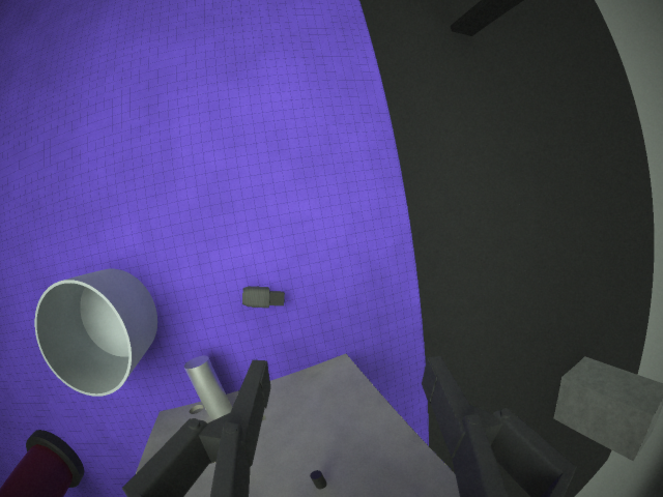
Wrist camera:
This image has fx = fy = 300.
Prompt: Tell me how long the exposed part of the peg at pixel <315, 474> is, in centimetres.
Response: 1.1 cm.

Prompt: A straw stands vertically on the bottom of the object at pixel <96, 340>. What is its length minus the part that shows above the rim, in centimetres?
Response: 7.7 cm.

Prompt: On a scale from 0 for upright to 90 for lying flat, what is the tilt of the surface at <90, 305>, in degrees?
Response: 90 degrees.

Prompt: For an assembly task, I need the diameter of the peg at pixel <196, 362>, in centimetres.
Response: 2.5 cm.

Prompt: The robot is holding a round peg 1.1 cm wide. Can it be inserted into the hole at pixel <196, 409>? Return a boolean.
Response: True

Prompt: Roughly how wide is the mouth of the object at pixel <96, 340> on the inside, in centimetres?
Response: 9.1 cm.

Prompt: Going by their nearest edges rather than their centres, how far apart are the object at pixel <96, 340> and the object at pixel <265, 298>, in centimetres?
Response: 8.7 cm.

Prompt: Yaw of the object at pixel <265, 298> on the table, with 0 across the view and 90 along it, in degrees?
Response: 5 degrees.

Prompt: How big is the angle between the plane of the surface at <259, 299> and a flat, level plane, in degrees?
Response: 1 degree.

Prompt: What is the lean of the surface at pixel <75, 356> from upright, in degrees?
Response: 1 degree.

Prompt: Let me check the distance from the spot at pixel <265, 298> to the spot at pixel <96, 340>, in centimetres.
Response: 18.9 cm.

